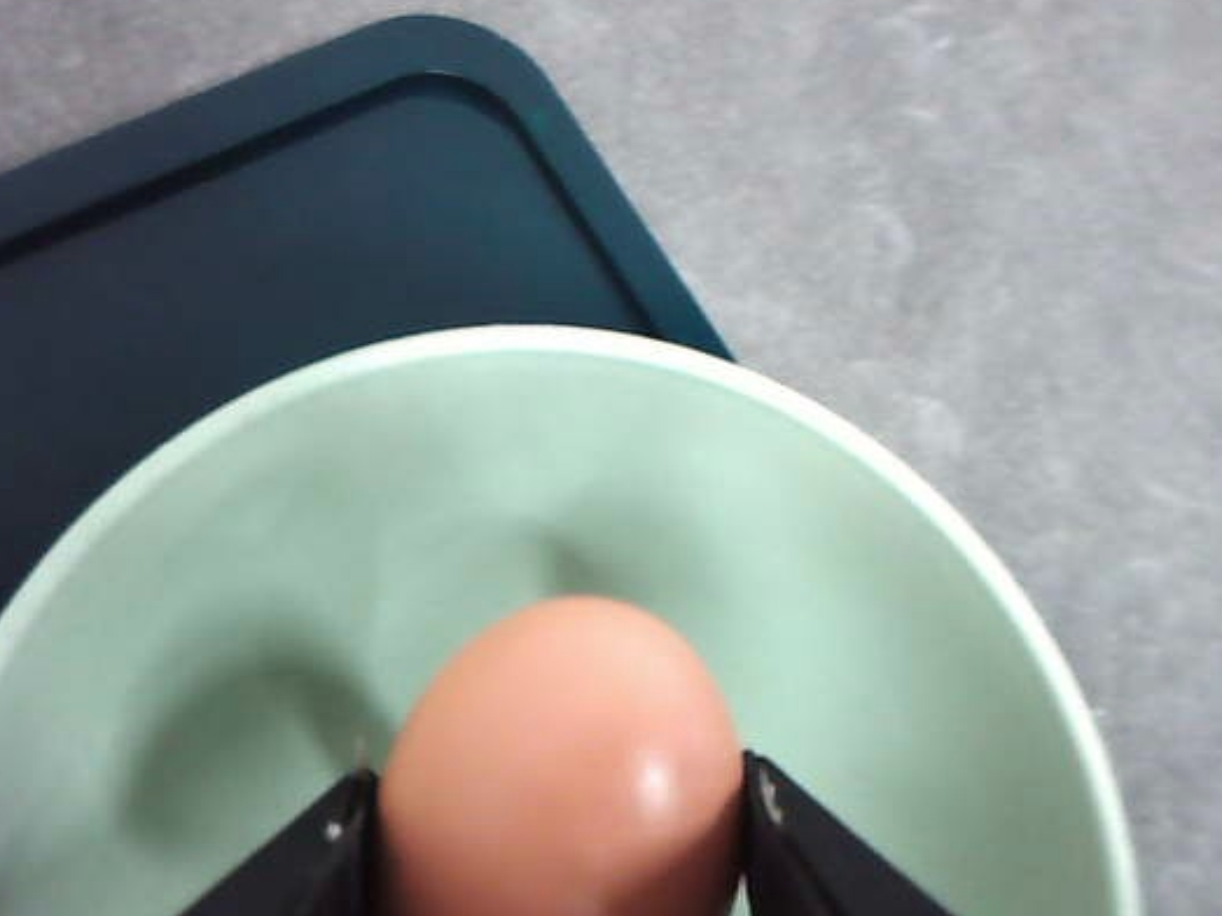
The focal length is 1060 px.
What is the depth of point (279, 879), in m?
0.098
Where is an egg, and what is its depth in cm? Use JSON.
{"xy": [561, 795], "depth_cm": 10.5}
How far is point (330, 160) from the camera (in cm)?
19.4
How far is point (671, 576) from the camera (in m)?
0.164
